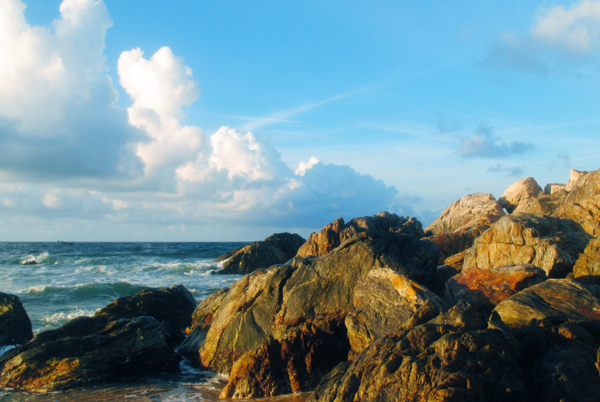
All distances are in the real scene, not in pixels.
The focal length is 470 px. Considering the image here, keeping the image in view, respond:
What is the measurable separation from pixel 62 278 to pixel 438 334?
105ft

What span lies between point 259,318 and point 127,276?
2647 cm

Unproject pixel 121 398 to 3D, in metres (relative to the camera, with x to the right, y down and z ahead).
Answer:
(-3.56, 3.91, 9.63)

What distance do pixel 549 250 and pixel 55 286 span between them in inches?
986

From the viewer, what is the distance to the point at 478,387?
521 centimetres

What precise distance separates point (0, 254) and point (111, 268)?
37783 millimetres

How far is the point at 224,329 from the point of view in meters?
11.6

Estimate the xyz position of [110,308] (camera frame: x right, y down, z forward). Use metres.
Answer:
(-5.78, 3.27, 14.60)

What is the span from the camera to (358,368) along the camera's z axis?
609 cm

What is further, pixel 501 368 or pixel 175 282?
pixel 175 282

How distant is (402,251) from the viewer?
41.0 feet

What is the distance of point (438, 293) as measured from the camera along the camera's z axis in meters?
12.8

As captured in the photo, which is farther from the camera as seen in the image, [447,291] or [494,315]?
[447,291]

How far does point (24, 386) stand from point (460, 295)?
9535 millimetres

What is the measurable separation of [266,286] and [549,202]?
538 inches

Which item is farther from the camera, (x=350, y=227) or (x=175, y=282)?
(x=175, y=282)

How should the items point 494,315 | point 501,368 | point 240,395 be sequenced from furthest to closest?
1. point 240,395
2. point 494,315
3. point 501,368

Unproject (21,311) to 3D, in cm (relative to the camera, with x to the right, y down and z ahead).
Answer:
(-860, 341, 1477)

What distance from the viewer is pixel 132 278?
110 feet

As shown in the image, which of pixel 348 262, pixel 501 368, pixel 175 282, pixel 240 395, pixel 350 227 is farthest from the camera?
pixel 175 282

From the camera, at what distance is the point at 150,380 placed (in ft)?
35.7

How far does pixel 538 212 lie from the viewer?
18398mm

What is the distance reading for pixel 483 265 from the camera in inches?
521
